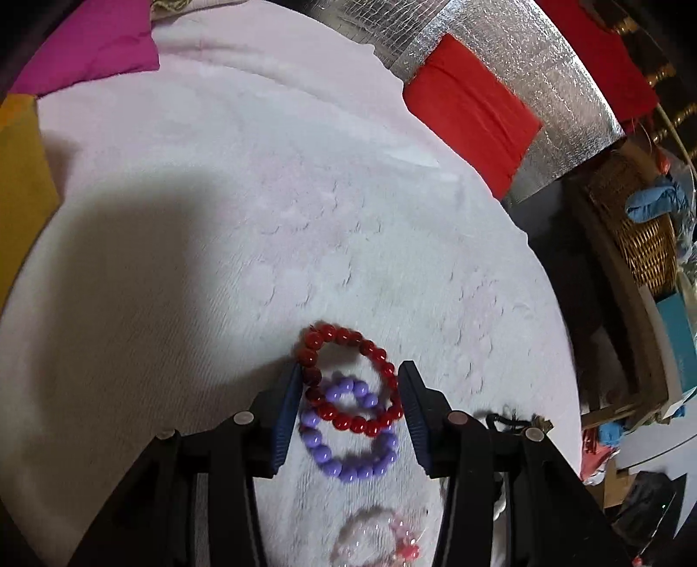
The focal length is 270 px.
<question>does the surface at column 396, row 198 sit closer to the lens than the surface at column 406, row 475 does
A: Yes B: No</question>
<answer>B</answer>
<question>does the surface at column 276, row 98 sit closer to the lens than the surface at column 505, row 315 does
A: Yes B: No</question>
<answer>A</answer>
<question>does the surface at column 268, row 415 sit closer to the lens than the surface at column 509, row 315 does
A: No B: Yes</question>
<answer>B</answer>
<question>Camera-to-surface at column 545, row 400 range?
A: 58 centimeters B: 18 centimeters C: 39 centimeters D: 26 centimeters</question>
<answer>D</answer>
